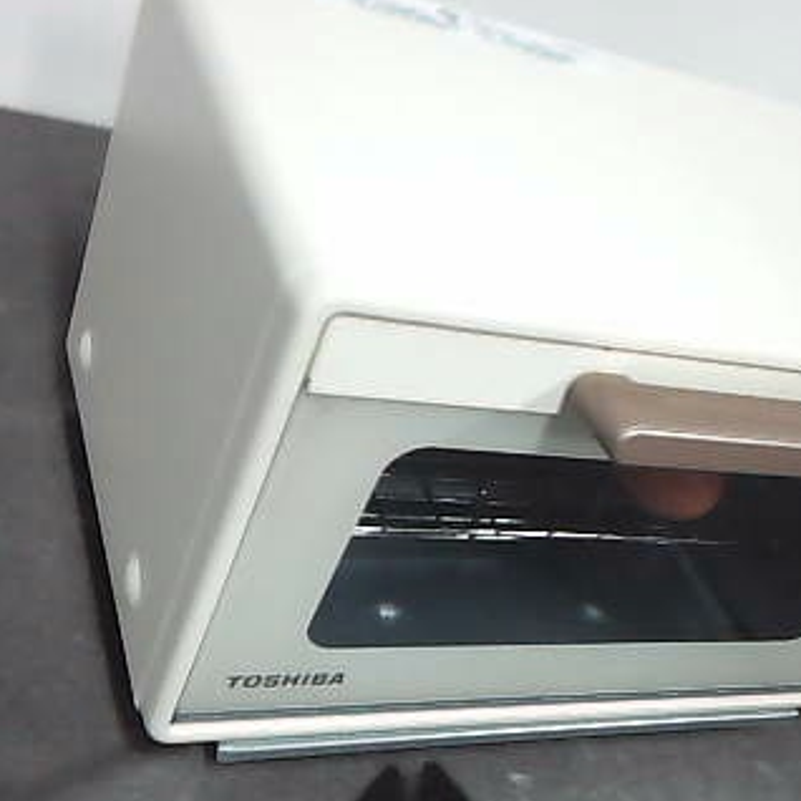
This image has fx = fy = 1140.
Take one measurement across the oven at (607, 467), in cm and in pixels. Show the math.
True size ≈ 26.9 cm
Opposite edges: (546, 735), (696, 82)
Size in pixels = sqrt((696 - 546)^2 + (735 - 82)^2) = 670 px
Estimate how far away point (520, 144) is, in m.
0.36
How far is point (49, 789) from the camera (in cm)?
37.3
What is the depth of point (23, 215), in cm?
60.6
